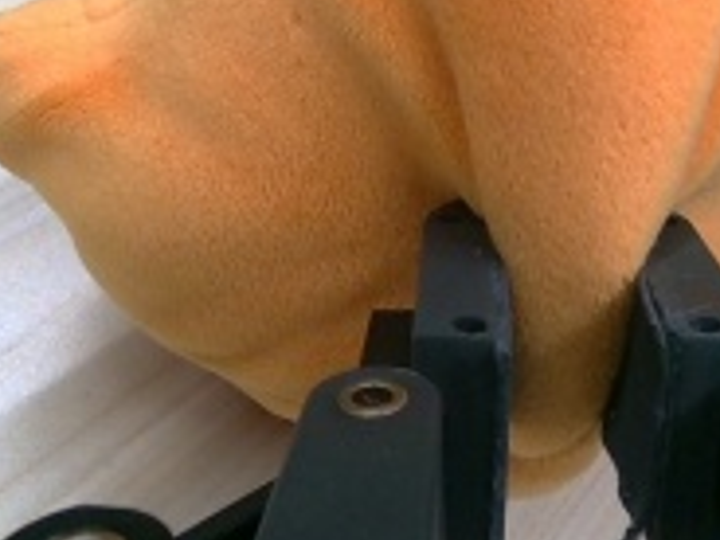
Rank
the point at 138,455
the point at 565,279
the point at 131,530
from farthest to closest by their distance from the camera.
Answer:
1. the point at 138,455
2. the point at 565,279
3. the point at 131,530

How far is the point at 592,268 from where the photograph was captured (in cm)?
8.4

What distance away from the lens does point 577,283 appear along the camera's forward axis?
0.085 m

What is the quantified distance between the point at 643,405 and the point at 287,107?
1.91 inches

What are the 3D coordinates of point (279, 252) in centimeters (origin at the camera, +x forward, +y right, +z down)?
(10.1, -0.9, -0.2)

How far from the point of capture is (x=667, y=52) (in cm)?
7.6

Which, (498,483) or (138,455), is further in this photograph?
(138,455)

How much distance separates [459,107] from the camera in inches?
3.40

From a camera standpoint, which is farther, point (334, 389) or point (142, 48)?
point (142, 48)

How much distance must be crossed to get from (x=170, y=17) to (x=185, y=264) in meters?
0.028

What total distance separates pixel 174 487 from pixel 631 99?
0.354ft

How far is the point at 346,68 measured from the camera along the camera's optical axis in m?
0.090

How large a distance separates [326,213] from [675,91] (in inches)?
1.61

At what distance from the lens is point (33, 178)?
0.360ft

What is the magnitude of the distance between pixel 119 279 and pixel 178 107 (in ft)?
0.080

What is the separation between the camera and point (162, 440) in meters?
0.157

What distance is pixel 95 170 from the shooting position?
0.103 meters

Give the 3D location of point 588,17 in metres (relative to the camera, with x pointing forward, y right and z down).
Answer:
(0.075, 0.021, -0.023)

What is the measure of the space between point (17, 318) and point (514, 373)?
10.5 centimetres

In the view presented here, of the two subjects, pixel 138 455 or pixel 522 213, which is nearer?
pixel 522 213

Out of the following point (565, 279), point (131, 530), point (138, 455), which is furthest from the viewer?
point (138, 455)

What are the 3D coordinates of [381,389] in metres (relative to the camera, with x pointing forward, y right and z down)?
(0.074, 0.002, 0.010)

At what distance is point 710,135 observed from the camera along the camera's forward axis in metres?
0.084
